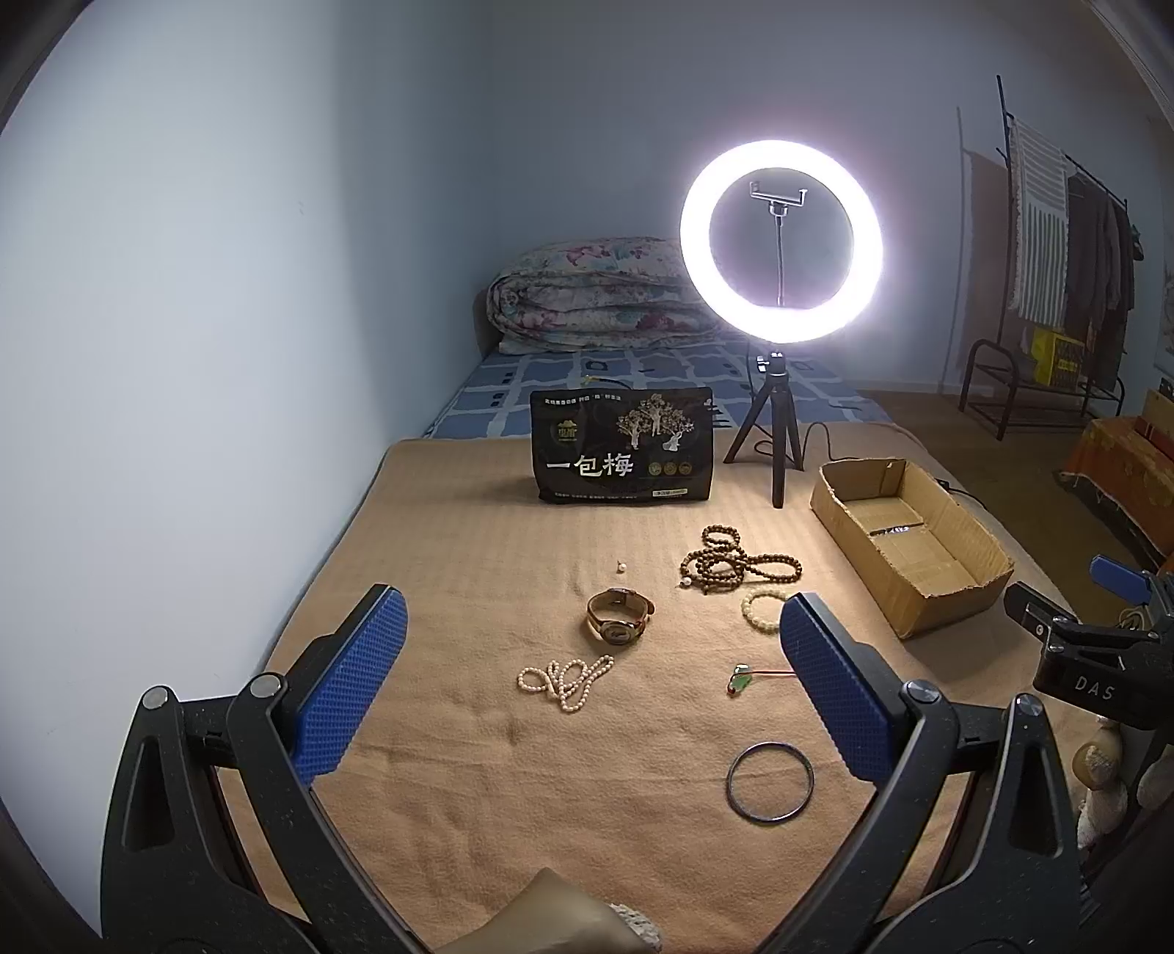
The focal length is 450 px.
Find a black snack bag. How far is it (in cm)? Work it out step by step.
Pixel: (605, 445)
Edges: (532, 445), (712, 445)
Apparent size = 712 - 532 = 180 px
Actual size ≈ 23.3 cm
Depth = focal length · actual size / apparent size = 450 · 23.3 / 180 = 58.2 cm
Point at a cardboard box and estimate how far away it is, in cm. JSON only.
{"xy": [927, 561], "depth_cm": 42.9}
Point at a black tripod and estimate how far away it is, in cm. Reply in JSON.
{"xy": [784, 425], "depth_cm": 57.0}
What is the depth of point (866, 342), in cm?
175.9
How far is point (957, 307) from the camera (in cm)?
160.6
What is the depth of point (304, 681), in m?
0.07
